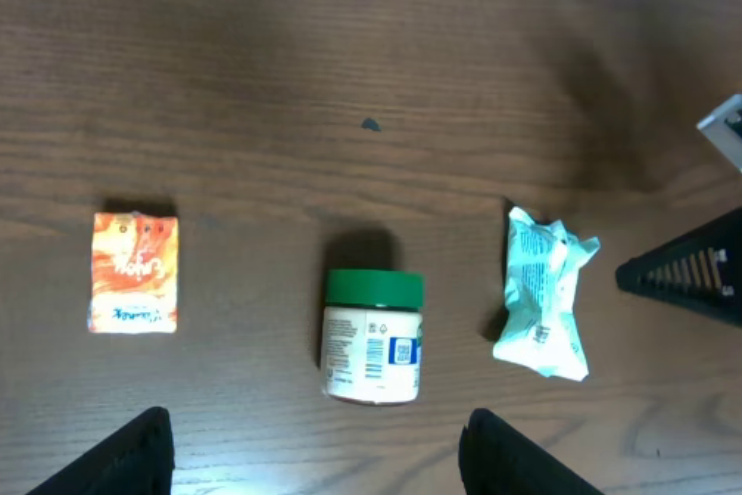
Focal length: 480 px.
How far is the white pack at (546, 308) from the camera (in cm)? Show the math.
Actual size ≈ 12.4 cm
Edge pixels: (539, 371), (557, 221)
Size in pixels = √((557 - 539)² + (371 - 221)²) = 151 px
Depth = focal length · actual size / size in pixels = 480 · 12.4 / 151 = 39.4 cm
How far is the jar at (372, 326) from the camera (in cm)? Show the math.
Actual size ≈ 8.3 cm
Edge pixels: (368, 404), (375, 270)
Size in pixels = √((375 - 368)² + (404 - 270)²) = 134 px
Depth = focal length · actual size / size in pixels = 480 · 8.3 / 134 = 29.7 cm
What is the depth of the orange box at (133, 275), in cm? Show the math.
Actual size ≈ 7.4 cm
Edge pixels: (132, 331), (135, 212)
Size in pixels = √((135 - 132)² + (331 - 212)²) = 119 px
Depth = focal length · actual size / size in pixels = 480 · 7.4 / 119 = 29.8 cm
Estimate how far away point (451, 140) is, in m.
0.392
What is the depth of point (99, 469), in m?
0.070
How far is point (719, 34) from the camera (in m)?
0.478
